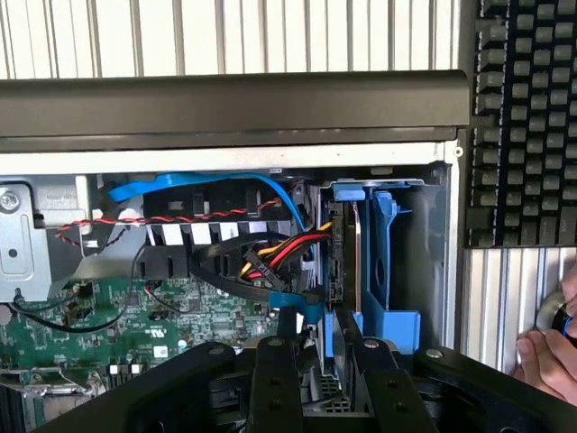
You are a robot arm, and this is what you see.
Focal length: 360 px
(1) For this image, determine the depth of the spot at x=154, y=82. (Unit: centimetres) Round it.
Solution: roughly 18 centimeters
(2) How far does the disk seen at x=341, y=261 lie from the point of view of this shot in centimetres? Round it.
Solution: roughly 20 centimeters
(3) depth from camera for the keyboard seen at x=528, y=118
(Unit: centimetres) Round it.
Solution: roughly 32 centimeters
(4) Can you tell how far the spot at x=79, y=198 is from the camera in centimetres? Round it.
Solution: roughly 19 centimeters
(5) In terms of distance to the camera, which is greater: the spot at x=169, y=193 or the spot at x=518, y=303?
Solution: the spot at x=518, y=303
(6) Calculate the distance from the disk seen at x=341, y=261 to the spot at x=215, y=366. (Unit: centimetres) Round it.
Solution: roughly 12 centimeters
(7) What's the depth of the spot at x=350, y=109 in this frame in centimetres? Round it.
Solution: roughly 18 centimeters
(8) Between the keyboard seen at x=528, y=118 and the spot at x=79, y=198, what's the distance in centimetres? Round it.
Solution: roughly 36 centimeters
